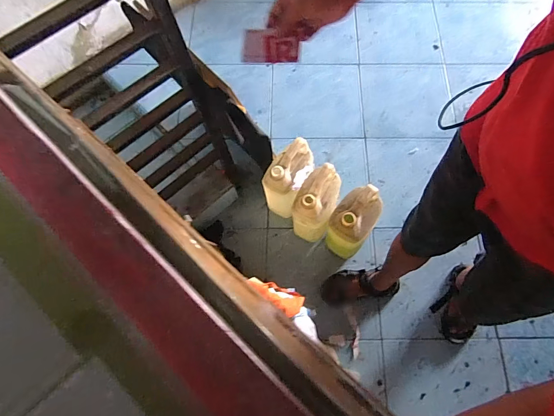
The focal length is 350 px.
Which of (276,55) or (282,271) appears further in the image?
(282,271)

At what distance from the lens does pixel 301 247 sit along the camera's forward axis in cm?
132.5

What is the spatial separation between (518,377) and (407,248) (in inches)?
27.42

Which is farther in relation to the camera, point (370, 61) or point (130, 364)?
point (370, 61)

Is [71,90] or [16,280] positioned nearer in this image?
[16,280]

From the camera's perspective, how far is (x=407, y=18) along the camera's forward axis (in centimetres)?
164.9

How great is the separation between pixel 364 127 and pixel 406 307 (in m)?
0.759

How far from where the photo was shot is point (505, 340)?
1.123 meters

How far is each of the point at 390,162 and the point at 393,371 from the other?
78.5cm

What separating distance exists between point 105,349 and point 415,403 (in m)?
1.120

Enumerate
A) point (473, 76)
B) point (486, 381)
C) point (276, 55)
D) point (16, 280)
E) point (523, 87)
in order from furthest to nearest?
point (473, 76) > point (486, 381) > point (276, 55) > point (523, 87) > point (16, 280)

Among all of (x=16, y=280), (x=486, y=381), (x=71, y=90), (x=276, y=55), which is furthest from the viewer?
(x=486, y=381)

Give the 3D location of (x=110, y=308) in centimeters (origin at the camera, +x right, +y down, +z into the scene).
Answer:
(-12.0, 7.3, 26.9)

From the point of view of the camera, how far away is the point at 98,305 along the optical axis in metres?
0.270

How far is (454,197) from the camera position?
0.632 metres

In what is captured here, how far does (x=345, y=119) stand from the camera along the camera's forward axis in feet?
4.960

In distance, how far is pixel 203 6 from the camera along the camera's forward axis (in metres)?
1.726

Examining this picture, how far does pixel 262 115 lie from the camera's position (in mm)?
1529

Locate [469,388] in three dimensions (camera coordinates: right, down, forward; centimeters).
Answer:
(62.0, 58.0, 107.9)

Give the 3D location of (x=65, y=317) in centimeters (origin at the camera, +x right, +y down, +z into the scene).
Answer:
(-15.0, 7.8, 26.7)

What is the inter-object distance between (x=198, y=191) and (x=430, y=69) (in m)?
1.174

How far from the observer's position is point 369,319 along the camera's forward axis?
1209 mm

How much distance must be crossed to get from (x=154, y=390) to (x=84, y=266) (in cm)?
10.8
